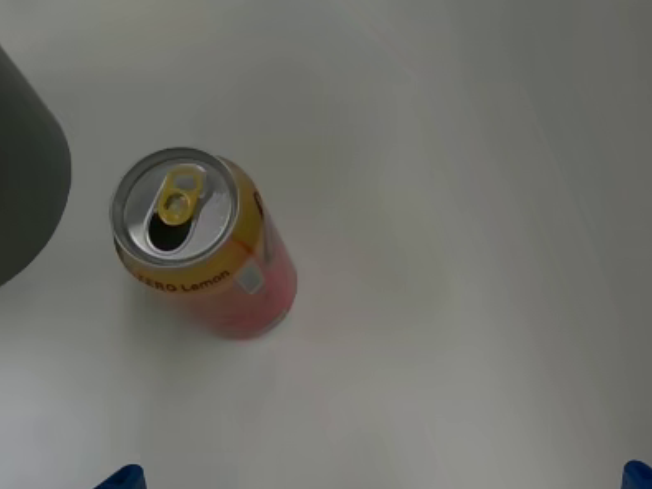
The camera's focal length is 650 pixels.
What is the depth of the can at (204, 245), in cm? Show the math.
Actual size ≈ 6.1 cm
Edges: (168, 298), (250, 180)
Size in the image = √((250 - 168)² + (298 - 180)²) = 144 px
Depth = focal length × actual size / size in the image = 650 × 6.1 / 144 = 27.5 cm
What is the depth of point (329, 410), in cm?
36.8
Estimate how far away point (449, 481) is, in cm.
35.6
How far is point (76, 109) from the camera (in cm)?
42.4
